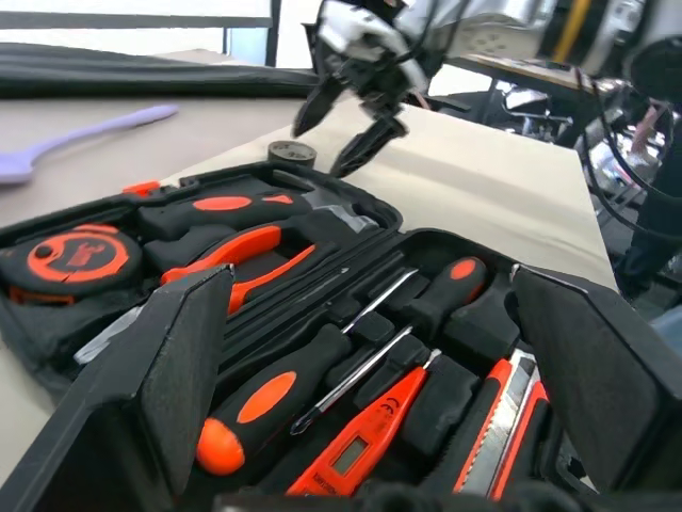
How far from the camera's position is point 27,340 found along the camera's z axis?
16.9 centimetres

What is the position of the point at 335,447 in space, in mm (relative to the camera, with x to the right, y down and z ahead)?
(-2, 72, 159)

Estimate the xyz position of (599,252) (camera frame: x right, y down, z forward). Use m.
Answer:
(0.238, -0.006, 0.383)

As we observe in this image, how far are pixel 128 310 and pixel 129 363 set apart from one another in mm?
157

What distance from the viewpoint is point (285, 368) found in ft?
0.590

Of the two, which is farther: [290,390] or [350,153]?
[350,153]

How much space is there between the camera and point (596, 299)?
7.4cm

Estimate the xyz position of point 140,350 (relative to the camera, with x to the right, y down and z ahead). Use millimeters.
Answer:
(-31, 14, 64)

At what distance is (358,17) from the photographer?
32.1 cm

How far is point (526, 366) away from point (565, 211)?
0.990 ft

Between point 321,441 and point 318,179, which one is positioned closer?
point 321,441

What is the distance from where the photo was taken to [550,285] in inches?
3.40

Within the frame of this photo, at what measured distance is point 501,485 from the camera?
0.155m

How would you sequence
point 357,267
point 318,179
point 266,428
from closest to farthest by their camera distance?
point 266,428, point 357,267, point 318,179

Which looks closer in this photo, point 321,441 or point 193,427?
point 193,427

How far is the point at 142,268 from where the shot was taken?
22.7 cm

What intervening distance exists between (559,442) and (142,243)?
242mm

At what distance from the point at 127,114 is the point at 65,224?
0.293 metres

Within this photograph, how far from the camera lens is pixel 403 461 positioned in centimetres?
16.9

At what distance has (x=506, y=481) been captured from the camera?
0.156 meters

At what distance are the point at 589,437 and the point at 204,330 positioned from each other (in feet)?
0.238

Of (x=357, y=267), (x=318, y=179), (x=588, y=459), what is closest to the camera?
(x=588, y=459)

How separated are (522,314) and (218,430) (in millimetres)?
114
